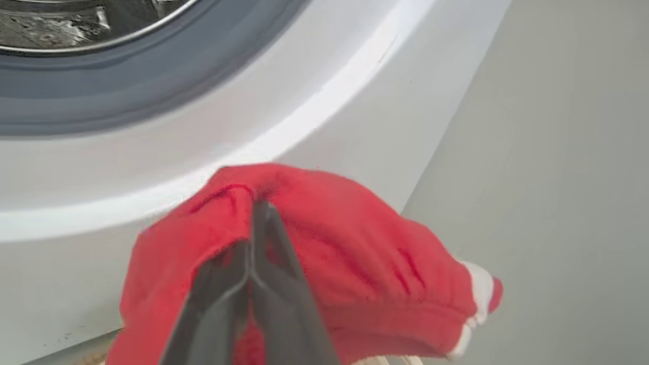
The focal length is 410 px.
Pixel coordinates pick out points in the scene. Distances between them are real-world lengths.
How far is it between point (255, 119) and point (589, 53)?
37.24 inches

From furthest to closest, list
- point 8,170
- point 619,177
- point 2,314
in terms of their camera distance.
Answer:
point 619,177 > point 2,314 > point 8,170

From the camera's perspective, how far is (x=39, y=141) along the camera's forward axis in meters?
0.238

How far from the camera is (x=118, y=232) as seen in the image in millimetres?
308

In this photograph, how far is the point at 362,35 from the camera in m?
0.307

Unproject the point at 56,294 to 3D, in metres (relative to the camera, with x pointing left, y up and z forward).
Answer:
(0.239, -0.101, 0.331)

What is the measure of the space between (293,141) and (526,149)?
1.859 feet

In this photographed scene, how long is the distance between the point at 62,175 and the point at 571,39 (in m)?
1.102

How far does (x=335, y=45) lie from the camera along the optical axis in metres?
0.303

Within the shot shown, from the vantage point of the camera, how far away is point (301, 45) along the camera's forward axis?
11.38 inches

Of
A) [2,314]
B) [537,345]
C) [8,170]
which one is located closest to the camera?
[8,170]

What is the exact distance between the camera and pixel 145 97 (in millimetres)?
255

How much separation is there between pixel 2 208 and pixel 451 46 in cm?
35.7

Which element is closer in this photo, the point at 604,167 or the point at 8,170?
the point at 8,170

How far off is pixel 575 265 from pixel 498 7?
436 mm

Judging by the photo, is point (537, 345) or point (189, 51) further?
point (537, 345)

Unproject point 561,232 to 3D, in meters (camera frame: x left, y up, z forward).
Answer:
(-0.344, -0.074, 0.648)

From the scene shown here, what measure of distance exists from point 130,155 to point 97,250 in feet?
0.306

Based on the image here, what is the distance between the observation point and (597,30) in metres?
1.051

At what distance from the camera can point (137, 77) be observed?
256 millimetres

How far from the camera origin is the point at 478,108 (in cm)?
81.7

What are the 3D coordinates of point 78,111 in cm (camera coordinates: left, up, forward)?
(15.5, 4.5, 23.8)

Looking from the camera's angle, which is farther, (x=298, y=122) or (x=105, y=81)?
(x=298, y=122)
